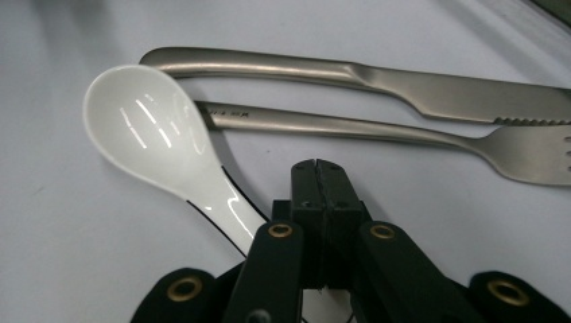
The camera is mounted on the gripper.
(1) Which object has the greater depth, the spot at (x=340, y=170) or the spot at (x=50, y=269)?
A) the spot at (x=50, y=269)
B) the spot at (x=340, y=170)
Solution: A
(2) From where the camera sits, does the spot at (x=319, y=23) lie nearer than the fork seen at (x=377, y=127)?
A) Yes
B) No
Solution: B
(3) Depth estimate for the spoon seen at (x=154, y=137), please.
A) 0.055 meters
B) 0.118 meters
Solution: B
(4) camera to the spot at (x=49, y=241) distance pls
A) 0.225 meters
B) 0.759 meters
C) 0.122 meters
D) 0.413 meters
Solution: C
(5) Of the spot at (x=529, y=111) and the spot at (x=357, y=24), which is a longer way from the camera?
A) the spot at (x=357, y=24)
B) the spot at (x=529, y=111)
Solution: A
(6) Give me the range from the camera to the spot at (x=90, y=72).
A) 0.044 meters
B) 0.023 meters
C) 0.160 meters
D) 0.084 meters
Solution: C
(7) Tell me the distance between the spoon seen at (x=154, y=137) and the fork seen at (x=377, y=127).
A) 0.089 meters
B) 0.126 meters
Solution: A
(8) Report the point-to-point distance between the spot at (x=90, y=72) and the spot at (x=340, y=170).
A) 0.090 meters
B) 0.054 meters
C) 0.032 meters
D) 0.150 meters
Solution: D
